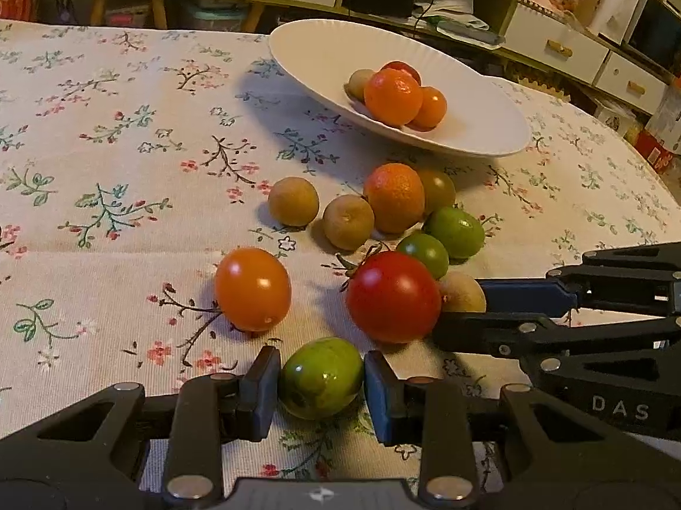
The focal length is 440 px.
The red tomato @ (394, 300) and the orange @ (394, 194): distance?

roughly 7.0 cm

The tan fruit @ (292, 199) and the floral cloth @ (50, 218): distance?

roughly 12.1 cm

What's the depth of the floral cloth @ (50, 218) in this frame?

roughly 18.5 cm

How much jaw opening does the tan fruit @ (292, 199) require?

roughly 2.5 cm

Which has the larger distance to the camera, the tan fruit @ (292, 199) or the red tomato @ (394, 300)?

the tan fruit

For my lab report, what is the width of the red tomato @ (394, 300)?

roughly 3.7 cm

